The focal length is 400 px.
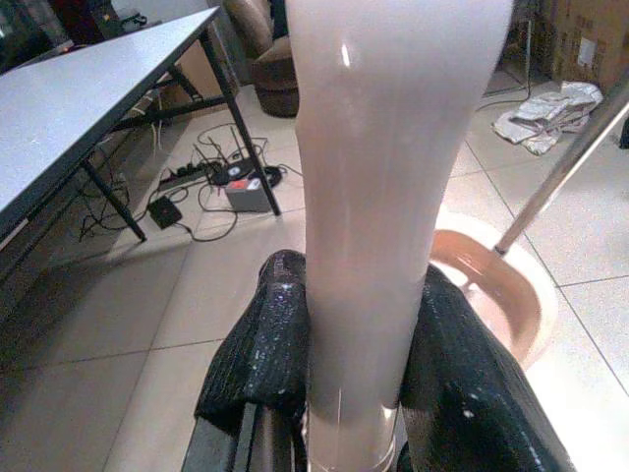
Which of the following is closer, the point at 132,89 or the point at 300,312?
the point at 300,312

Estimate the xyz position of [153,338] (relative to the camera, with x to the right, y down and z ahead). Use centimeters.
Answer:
(-43.6, 26.7, 105.4)

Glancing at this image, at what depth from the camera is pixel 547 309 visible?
18.03 inches

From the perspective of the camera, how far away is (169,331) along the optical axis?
1.061 meters

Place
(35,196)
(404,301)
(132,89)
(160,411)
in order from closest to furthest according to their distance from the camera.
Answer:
(404,301), (35,196), (132,89), (160,411)

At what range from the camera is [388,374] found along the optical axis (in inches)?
2.92

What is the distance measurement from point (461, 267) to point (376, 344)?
517 millimetres

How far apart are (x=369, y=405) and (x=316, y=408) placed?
0.010m

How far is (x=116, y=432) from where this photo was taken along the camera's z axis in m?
0.874

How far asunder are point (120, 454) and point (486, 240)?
841 mm

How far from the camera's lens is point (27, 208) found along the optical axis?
424 millimetres

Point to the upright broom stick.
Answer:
(378, 196)

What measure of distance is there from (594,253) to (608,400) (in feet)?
1.157

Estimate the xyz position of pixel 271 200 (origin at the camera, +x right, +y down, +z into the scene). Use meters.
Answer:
(-0.152, -0.122, 1.305)

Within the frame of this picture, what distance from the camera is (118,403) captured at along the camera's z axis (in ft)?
3.040

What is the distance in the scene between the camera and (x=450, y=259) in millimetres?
553

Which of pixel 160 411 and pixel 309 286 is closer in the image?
pixel 309 286

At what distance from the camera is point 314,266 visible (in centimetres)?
6.4
